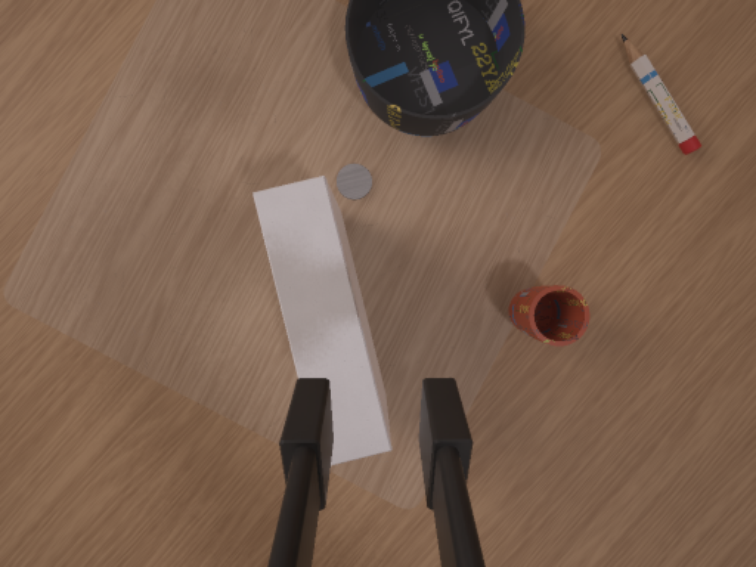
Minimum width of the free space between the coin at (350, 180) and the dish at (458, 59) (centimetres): 3.4
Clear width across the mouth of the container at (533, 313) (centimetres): 3.1
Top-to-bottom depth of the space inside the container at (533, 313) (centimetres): 3.8
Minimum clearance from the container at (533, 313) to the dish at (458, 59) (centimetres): 11.8
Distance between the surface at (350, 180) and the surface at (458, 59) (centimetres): 11.4
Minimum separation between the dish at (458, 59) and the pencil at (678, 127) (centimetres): 8.7
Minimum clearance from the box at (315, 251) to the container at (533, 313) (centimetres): 9.7
